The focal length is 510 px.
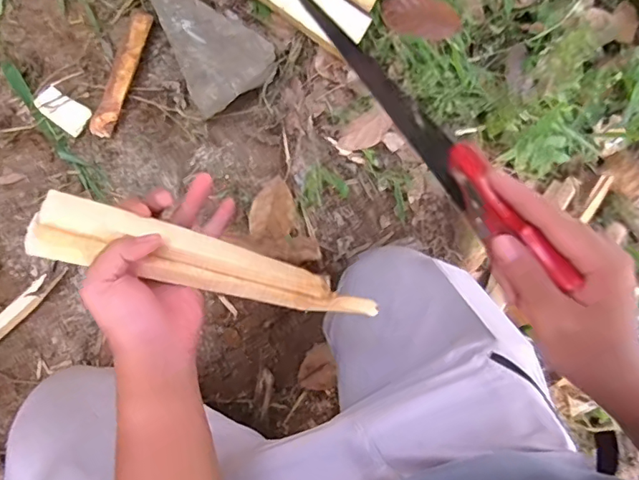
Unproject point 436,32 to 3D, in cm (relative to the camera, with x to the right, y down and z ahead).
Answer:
(15.9, -28.6, 74.0)

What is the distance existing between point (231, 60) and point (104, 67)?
18.2 cm

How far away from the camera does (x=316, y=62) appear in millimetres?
709

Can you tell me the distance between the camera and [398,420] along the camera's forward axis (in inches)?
20.99

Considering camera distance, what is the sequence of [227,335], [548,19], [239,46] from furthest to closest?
[548,19]
[227,335]
[239,46]

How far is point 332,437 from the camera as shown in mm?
500

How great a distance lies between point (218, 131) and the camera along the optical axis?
0.694 metres

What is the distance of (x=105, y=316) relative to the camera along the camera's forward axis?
0.364m

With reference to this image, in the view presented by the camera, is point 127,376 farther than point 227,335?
No

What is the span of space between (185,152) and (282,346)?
0.327 metres

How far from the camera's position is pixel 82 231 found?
386mm

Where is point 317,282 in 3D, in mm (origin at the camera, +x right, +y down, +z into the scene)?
(-3, 38, 453)

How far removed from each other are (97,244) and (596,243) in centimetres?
35.9

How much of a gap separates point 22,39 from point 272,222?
16.41 inches

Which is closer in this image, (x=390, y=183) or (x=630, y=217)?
(x=390, y=183)

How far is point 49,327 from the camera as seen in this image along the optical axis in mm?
632

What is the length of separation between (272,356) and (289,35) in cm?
46.5

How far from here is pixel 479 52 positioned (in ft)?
2.606

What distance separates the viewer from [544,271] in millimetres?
363

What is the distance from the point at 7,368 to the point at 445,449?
1.735 feet

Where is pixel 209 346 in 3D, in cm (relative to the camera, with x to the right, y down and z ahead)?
(-15.7, 15.1, 70.7)

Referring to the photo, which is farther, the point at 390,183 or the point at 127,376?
the point at 390,183

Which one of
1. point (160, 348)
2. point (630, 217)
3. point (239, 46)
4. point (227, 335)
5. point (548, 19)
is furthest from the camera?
point (630, 217)
